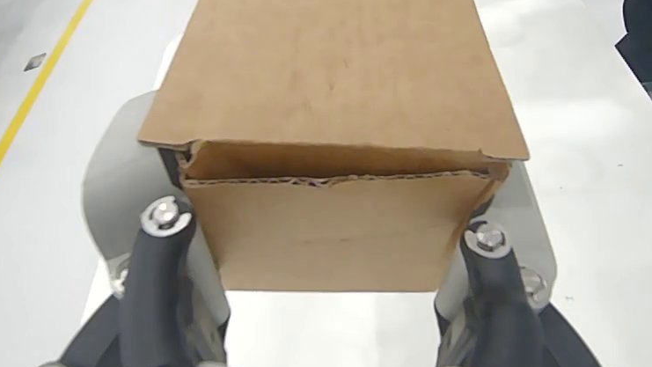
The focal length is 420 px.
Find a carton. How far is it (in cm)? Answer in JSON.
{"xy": [329, 63], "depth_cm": 10.8}
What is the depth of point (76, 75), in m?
2.082
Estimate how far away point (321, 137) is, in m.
0.094
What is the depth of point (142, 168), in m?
0.094
